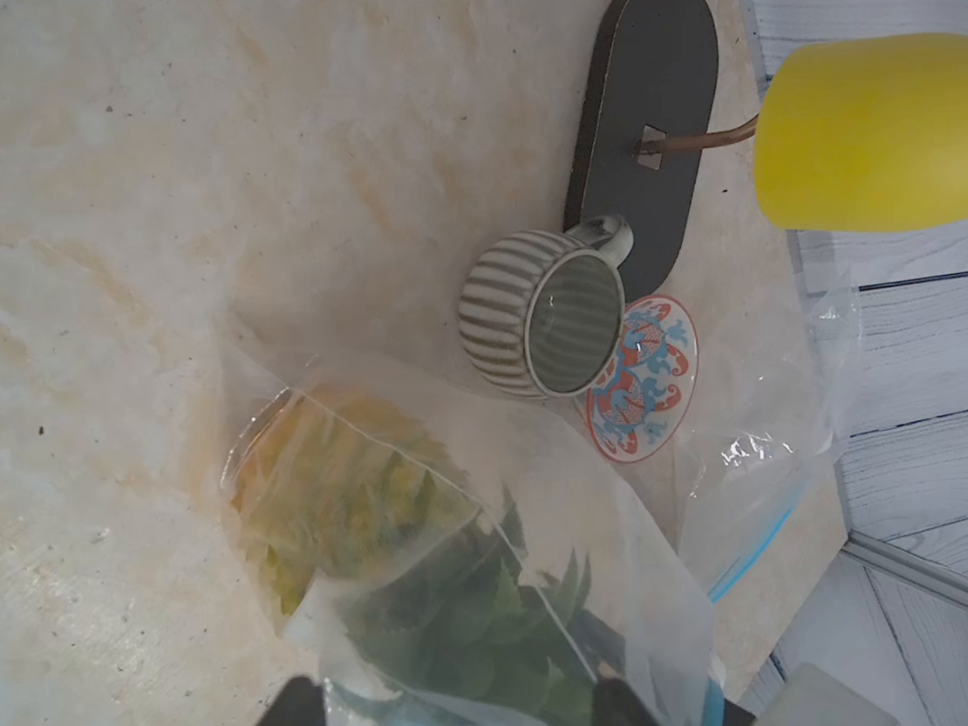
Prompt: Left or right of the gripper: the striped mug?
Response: right

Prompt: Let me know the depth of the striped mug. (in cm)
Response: approximately 33.9 centimeters

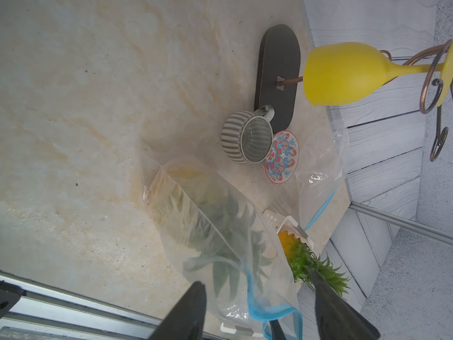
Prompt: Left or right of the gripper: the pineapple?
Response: right

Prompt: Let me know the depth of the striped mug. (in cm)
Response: approximately 38.0 centimeters

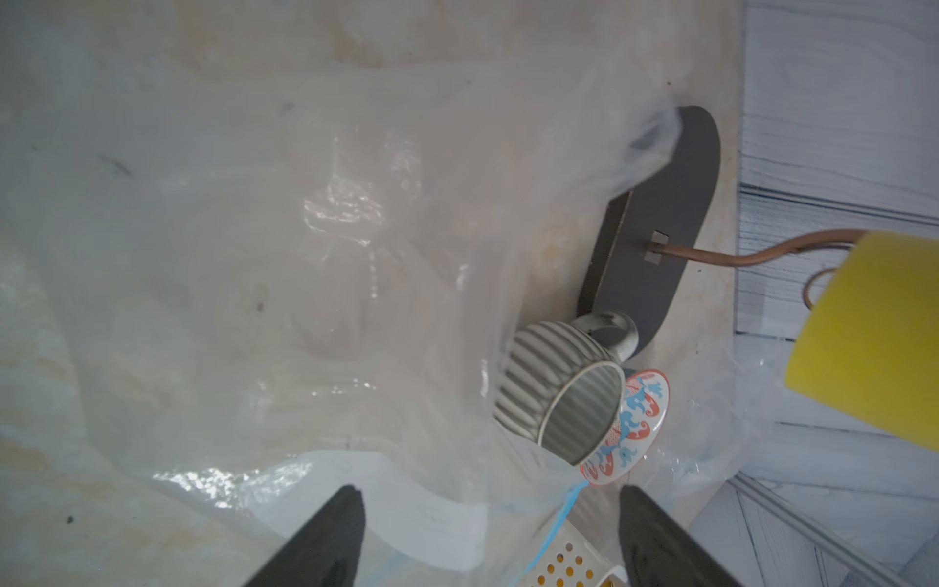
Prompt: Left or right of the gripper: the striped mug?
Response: right

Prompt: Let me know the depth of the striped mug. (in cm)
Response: approximately 20.8 centimeters

